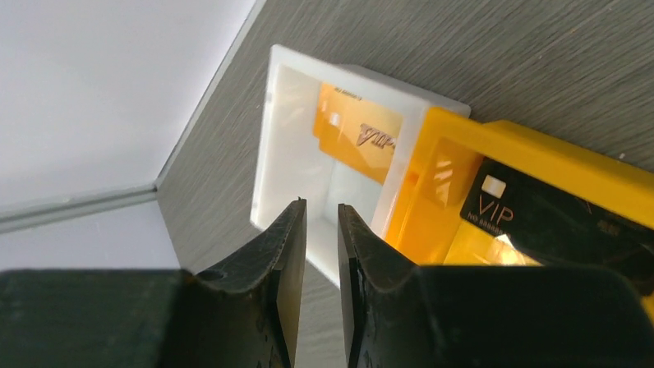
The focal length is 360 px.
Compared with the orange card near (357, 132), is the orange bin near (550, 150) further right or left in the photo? Right
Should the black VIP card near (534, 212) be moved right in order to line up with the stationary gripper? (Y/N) N
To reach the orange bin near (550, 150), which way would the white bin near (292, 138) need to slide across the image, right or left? Right
